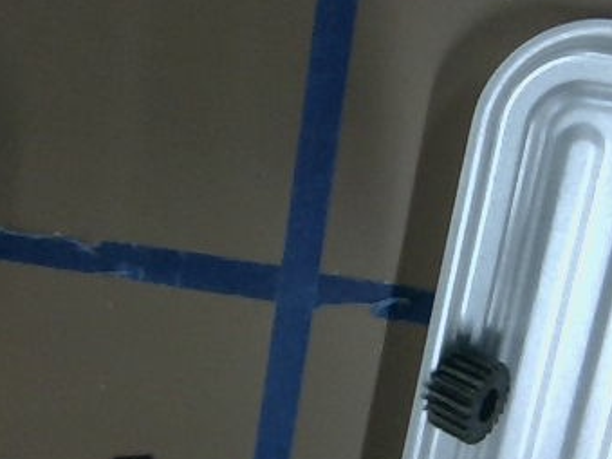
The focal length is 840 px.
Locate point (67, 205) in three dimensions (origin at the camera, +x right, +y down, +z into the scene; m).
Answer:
(-0.061, -0.006, 0.218)

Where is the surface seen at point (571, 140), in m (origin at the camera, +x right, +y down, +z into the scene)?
(0.066, -0.022, 0.205)

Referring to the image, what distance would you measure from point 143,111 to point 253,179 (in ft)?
0.106

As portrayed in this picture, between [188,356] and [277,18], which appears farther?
[188,356]

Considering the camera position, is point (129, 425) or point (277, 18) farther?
point (129, 425)

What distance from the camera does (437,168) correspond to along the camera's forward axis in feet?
0.690

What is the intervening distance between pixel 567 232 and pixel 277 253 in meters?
0.074

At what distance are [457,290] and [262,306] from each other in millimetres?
51

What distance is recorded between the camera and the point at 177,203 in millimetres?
216

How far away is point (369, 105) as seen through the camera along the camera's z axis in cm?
20.7

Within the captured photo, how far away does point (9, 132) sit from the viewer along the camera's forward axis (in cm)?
21.4

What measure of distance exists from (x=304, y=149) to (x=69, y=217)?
0.207 ft

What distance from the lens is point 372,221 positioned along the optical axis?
0.215 m

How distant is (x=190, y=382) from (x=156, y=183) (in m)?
0.055

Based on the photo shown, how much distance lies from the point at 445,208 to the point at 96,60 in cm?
9.5

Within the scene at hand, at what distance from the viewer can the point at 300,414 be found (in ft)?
0.754

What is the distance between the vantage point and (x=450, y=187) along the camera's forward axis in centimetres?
21.2

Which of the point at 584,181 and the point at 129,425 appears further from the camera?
the point at 129,425

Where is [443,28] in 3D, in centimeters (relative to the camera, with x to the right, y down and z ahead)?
(3.3, -4.9, 20.1)

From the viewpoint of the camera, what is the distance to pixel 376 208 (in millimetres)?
214

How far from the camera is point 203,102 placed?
209mm
